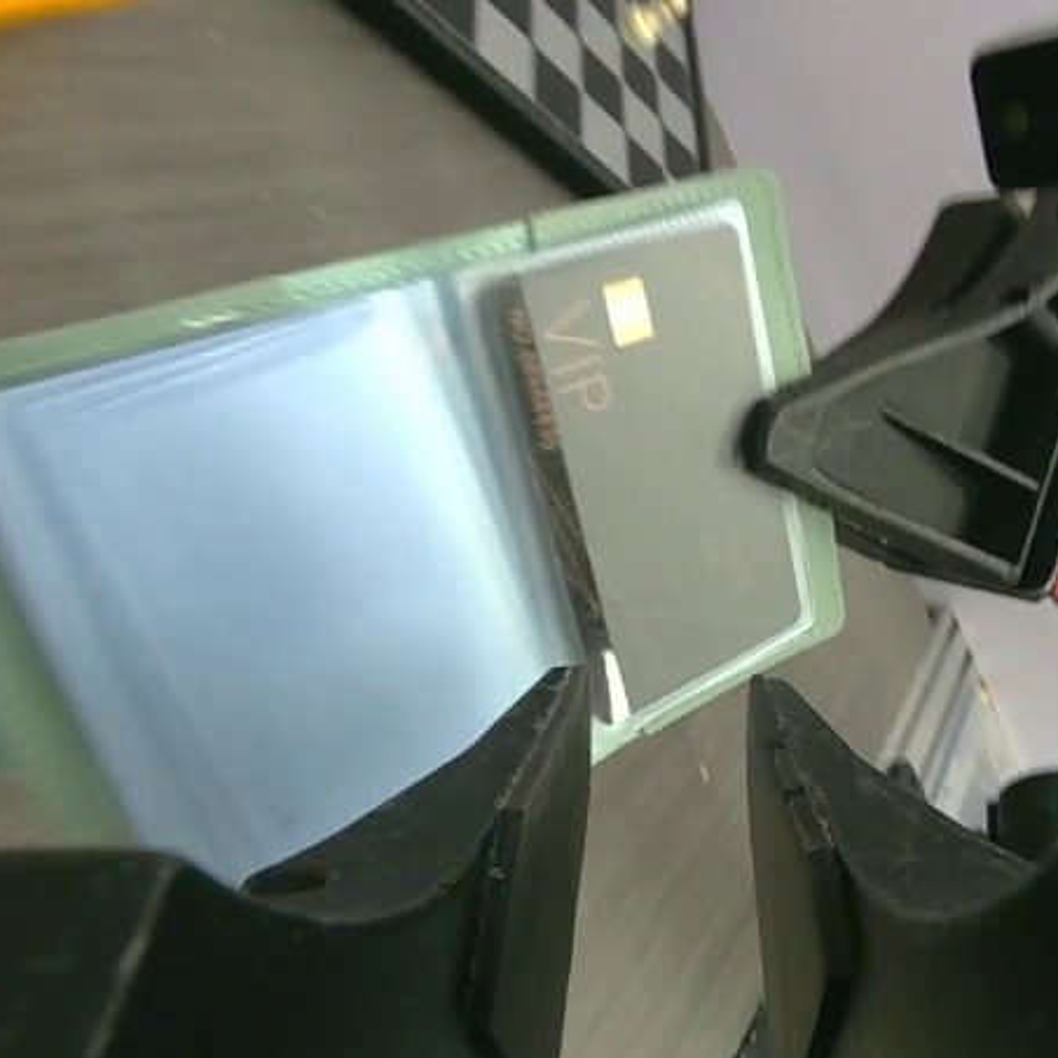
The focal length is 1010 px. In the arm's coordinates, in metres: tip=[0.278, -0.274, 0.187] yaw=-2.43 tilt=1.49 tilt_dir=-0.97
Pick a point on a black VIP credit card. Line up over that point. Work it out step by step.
Black VIP credit card: at (628, 321)
Spot straight below the gripper: (86, 877)
Gap right in the picture ≈ -0.008 m, ignoring height (the point only appears right of the landing spot because of the viewpoint)
Gap up in the picture ≈ 0.070 m
Picture right, in the arm's axes = (cos(yaw), sin(yaw)) = (cos(-2.43), sin(-2.43)) = (-0.757, -0.653)
Picture up, in the arm's axes = (-sin(yaw), cos(yaw)) = (0.653, -0.757)
Move = gap right · picture right + gap up · picture up = -0.008 · (-0.757, -0.653) + 0.070 · (0.653, -0.757) = (0.052, -0.048) m
Goal = tip + move = (0.278, -0.274) + (0.052, -0.048) = (0.330, -0.322) m
Length of the move = √(0.052² + (-0.048)²) = 0.071 m
Lined up before moving (within 0.02 m)? 0.071 ≥ 0.02, so no
